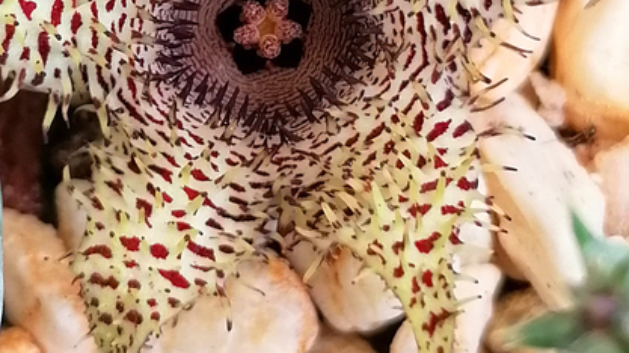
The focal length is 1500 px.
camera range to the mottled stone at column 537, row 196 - 9.3cm.
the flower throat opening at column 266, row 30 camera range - 9.6cm.
